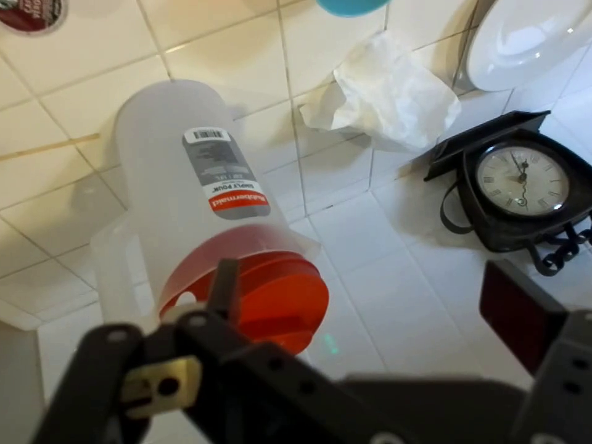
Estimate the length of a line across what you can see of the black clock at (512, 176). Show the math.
True size ≈ 24.1 cm
Endpoints: (484, 124), (561, 269)
Size in pixels = √((561 − 484)² + (269 − 124)²) = 164 px
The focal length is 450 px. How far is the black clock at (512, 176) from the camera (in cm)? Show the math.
Depth = focal length × true size ÷ size in pixels = 450 × 24.1 ÷ 164 = 66.1 cm
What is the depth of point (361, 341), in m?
0.616
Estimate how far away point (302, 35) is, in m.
0.432
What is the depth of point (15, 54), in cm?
34.4
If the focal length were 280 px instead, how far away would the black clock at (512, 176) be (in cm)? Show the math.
Depth = focal length × true size ÷ size in pixels = 280 × 24.1 ÷ 164 = 41.1 cm
